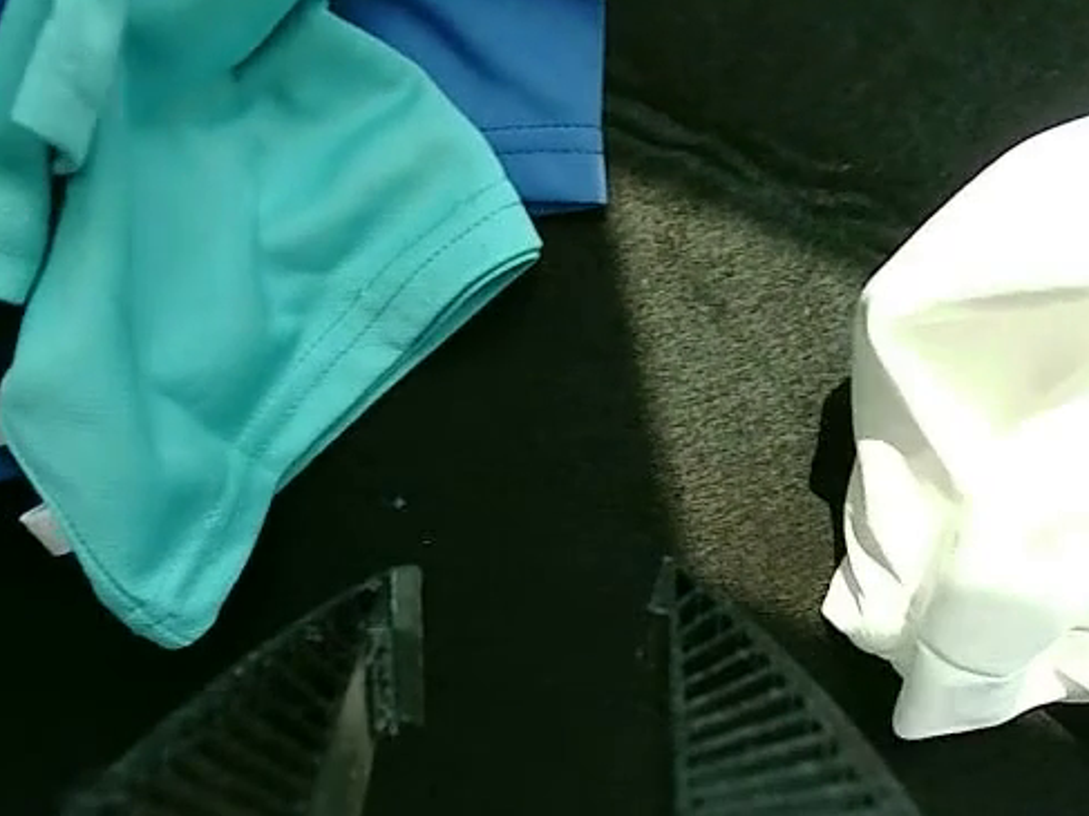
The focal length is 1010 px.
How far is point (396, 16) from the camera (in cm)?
23.4
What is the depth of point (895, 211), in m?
0.253
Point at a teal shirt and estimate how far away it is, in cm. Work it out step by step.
Pixel: (285, 217)
Edges: (18, 345), (442, 96)
Size in the image = √((442 − 18)² + (345 − 96)²) = 492 px
Physical size ≈ 10.6 cm
Distance from the camera = focal length × physical size ÷ size in the image = 1010 × 10.6 ÷ 492 = 21.8 cm
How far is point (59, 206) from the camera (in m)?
0.205
